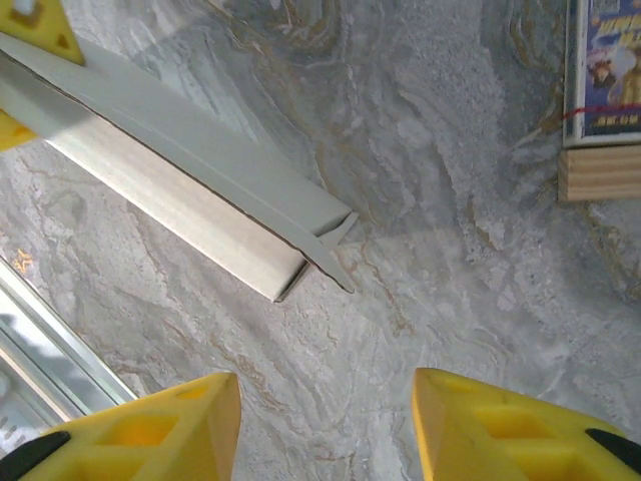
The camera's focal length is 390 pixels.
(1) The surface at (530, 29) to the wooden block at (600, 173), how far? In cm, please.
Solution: I'd say 9.6 centimeters.
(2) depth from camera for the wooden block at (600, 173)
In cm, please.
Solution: Approximately 22.3 centimeters.
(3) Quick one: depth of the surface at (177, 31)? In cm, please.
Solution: That's 27.0 centimeters.
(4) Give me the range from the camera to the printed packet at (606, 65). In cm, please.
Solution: Maybe 21.4 centimeters.
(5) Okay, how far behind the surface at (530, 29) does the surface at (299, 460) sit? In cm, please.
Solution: My estimate is 5.6 centimeters.
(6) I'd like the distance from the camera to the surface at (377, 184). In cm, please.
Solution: The depth is 25.9 centimeters.
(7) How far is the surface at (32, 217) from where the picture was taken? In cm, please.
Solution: 30.6 centimeters.
